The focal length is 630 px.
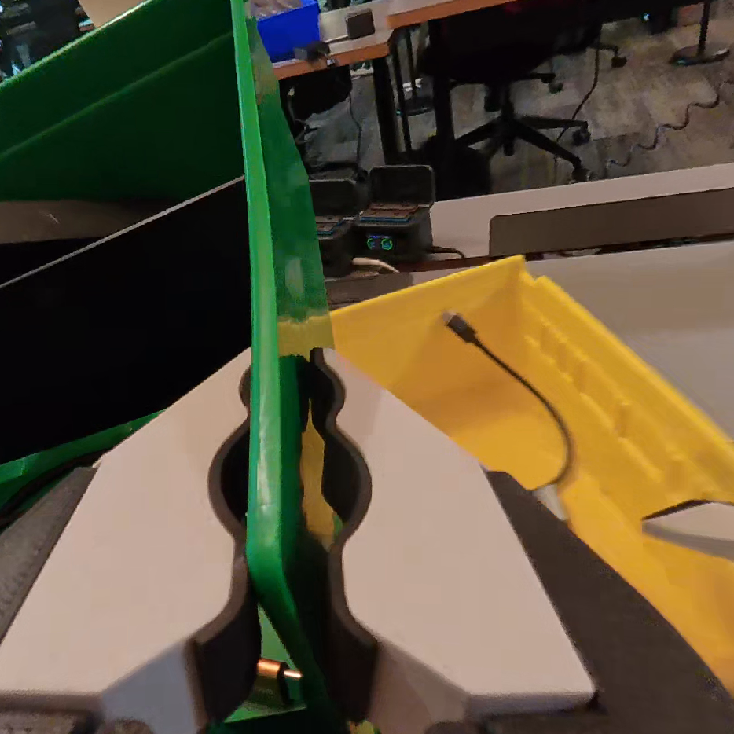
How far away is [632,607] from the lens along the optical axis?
76 mm

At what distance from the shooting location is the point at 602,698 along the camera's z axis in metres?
0.066

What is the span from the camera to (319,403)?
0.120 meters

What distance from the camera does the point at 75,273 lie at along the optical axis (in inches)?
7.88

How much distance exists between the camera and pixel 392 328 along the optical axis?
1.531 ft

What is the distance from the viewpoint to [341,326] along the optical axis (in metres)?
0.457

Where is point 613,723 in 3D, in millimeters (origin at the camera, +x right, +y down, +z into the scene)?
(23, 35, 63)

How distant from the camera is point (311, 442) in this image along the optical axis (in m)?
0.131

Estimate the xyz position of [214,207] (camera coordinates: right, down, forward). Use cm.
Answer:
(-5.0, -5.0, 19.7)

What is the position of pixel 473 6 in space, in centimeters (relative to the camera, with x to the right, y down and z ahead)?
(24.1, -87.7, 165.0)

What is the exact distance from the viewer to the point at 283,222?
0.157m

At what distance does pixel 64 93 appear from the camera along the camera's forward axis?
282 millimetres

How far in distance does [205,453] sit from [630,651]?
60 mm
